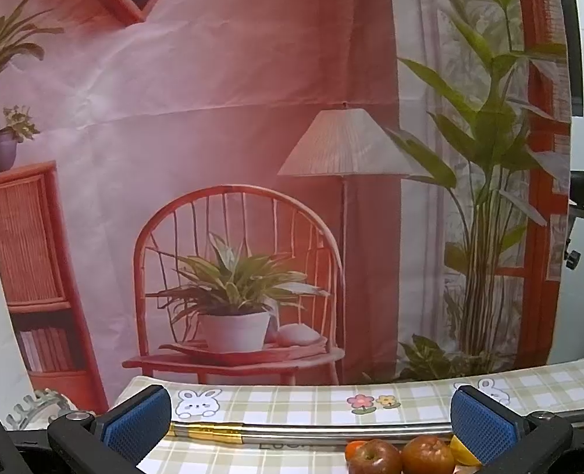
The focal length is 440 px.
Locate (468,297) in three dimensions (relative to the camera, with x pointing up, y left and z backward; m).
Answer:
(-0.119, -0.361, -0.832)

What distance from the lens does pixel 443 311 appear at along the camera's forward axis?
840 millimetres

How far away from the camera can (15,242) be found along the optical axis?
0.770 metres

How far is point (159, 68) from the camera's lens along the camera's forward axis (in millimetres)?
719

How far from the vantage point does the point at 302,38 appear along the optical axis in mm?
715

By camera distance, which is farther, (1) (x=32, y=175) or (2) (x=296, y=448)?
(1) (x=32, y=175)

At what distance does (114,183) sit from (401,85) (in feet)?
1.807

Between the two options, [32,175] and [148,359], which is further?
[148,359]

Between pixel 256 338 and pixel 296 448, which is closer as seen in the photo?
pixel 296 448

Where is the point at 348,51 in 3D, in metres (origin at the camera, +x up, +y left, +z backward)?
(0.333, -0.096, -0.723)

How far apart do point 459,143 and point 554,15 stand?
14.78 inches

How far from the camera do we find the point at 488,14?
2.312ft

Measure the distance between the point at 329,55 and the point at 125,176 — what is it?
426mm

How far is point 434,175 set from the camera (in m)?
0.778

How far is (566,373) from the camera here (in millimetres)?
625

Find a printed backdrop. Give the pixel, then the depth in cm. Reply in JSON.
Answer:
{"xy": [259, 155], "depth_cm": 76.2}

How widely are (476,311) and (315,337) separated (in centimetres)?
34.0

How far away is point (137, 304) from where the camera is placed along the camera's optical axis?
0.819 metres
